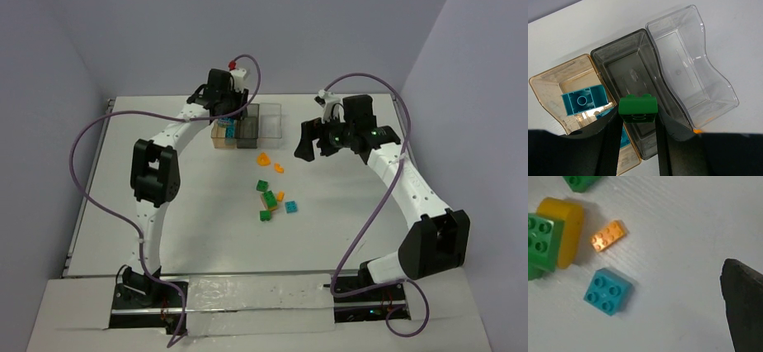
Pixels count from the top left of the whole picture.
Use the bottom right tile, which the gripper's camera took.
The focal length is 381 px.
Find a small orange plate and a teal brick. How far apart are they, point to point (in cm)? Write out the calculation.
Small orange plate: pixel (608, 236), depth ~ 35.4 cm
Teal brick: pixel (605, 291), depth ~ 34.6 cm
Offset across the image ~ 5.0 cm
Depth offset = 35.4 - 34.6 = 0.8 cm
Straight-line distance = sqrt(offset across the image**2 + depth offset**2) = sqrt(5.0**2 + 0.8**2) = 5.1 cm
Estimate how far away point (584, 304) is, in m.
0.372
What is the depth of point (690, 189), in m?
0.339
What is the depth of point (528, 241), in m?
0.323
